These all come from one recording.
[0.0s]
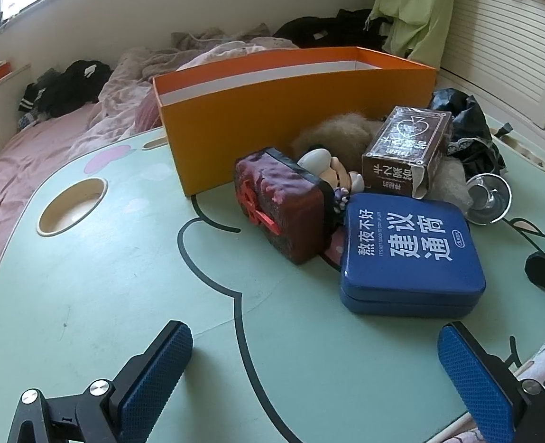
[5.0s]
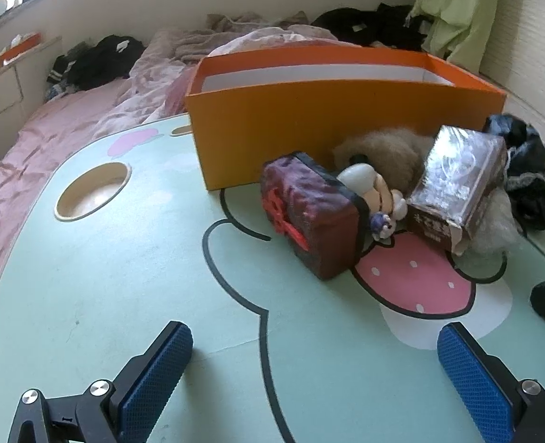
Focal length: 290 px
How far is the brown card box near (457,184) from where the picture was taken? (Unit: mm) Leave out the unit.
120

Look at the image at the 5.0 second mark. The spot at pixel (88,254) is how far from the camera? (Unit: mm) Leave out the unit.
165

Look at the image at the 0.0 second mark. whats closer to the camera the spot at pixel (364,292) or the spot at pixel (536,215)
spot at pixel (364,292)

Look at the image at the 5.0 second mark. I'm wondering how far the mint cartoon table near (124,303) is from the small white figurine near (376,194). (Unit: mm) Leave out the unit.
140

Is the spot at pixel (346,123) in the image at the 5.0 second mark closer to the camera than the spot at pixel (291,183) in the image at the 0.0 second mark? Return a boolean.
False

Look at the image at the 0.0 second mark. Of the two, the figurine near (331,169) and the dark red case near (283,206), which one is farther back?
figurine

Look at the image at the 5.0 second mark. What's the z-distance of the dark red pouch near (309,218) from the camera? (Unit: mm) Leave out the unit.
114

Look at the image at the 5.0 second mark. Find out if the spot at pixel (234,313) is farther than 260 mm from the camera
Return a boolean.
False

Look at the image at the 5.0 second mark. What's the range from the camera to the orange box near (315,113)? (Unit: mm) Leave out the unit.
160

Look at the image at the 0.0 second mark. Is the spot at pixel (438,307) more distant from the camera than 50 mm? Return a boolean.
True

